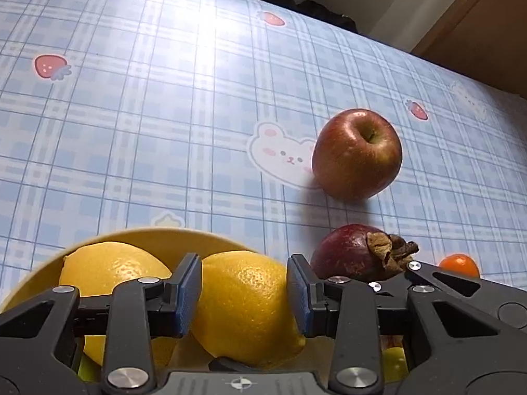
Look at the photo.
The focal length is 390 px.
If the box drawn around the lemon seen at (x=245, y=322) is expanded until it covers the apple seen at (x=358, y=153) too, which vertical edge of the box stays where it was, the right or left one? left
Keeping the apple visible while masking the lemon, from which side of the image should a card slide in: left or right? left
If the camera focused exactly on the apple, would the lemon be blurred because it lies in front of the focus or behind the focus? in front of the focus
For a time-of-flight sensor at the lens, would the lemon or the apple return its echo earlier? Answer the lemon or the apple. the lemon
